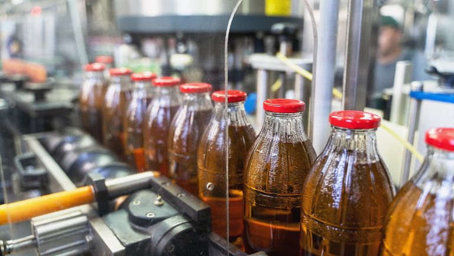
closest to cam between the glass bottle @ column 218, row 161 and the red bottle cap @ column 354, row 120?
red bottle cap
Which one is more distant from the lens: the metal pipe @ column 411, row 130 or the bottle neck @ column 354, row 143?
metal pipe
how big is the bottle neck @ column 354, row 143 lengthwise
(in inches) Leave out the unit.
2.0
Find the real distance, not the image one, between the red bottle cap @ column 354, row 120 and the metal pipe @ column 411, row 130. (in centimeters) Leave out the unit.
53.9
